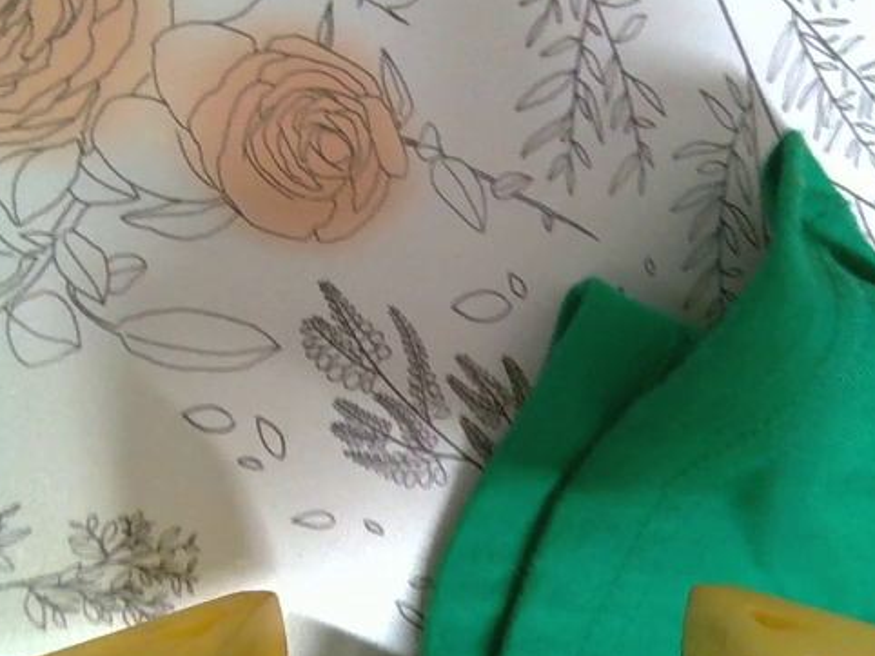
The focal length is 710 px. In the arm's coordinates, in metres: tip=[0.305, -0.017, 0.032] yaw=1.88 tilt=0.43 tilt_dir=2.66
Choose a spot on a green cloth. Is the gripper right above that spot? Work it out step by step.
Green cloth: pixel (810, 451)
Spot straight below the gripper: (447, 563)
Gap right in the image ≈ 0.062 m
Gap up in the image ≈ 0.014 m
Image right, in the arm's axes = (cos(yaw), sin(yaw)) = (cos(1.88), sin(1.88)) = (-0.304, 0.953)
Image up, in the arm's axes = (-sin(yaw), cos(yaw)) = (-0.953, -0.304)
Move = gap right × image right + gap up × image up = 0.062 × (-0.304, 0.953) + 0.014 × (-0.953, -0.304) = (-0.032, 0.055) m
Target = tip + move = (0.305, -0.017) + (-0.032, 0.055) = (0.273, 0.038) m
Distance to move = √((-0.032)² + 0.055²) = 0.064 m
Lined up (within 0.02 m)? 0.064 ≥ 0.02, so no
